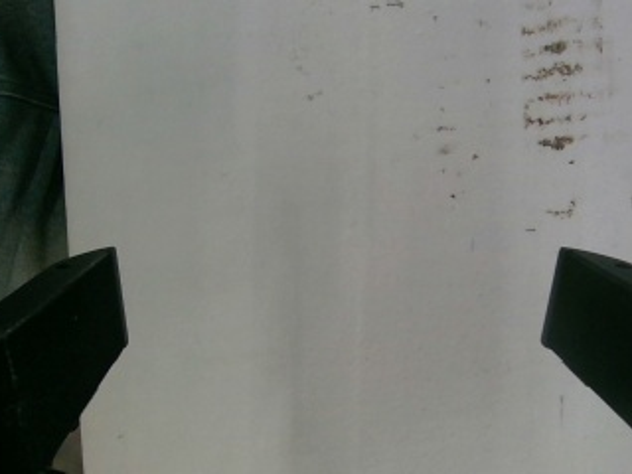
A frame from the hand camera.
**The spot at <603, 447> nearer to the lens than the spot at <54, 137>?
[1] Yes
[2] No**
1

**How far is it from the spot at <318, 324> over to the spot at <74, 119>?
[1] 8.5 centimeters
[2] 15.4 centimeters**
2

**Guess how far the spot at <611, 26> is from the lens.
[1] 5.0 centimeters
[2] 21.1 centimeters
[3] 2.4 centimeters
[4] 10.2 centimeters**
2

